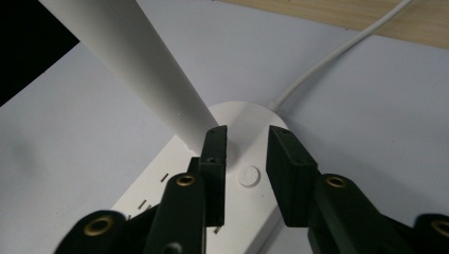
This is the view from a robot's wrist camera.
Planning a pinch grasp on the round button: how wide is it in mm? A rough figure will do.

14 mm.

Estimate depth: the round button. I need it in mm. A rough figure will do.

148 mm.

